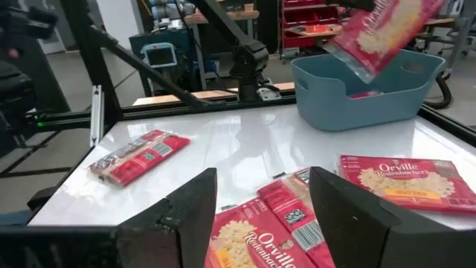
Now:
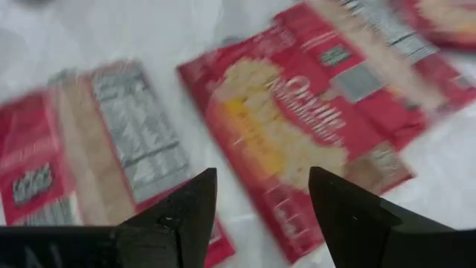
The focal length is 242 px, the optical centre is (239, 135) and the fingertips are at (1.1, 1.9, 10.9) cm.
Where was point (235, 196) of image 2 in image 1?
out of view
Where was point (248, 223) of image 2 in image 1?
out of view
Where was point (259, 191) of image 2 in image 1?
out of view
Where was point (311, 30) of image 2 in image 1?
[279, 200]
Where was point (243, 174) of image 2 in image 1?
out of view
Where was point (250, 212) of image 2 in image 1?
out of view
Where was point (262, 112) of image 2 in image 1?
[239, 257]
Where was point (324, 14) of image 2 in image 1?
[291, 187]
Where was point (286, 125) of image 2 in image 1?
[255, 267]
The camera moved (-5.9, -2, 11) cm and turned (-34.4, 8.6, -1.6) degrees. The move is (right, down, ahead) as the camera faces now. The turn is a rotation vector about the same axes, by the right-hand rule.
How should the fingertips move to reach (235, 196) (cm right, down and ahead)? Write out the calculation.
Match in image 1: out of view, so can't triangulate
Depth by eye ≈ 15.4 cm
Right of the camera = (x − centre x) × depth ÷ focal length = (235 − 239) × 15.4 ÷ 242 = -0.3 cm
Down from the camera = (y − centre y) × depth ÷ focal length = (196 − 135) × 15.4 ÷ 242 = 3.9 cm
From the fingertips = (right, down, depth) − fingertips = (-0.3, 3.9, 15.4) − (1.1, 1.9, 10.9) = (-1.4, 2.0, 4.5) cm
Would the fingertips close on that exact spot? no
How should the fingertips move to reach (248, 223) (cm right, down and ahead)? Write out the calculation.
Match in image 1: out of view, so can't triangulate
Depth by eye ≈ 14.7 cm
Right of the camera = (x − centre x) × depth ÷ focal length = (248 − 239) × 14.7 ÷ 242 = 0.5 cm
Down from the camera = (y − centre y) × depth ÷ focal length = (223 − 135) × 14.7 ÷ 242 = 5.3 cm
From the fingertips = (right, down, depth) − fingertips = (0.5, 5.3, 14.7) − (1.1, 1.9, 10.9) = (-0.6, 3.4, 3.8) cm
Would the fingertips close on that exact spot? no
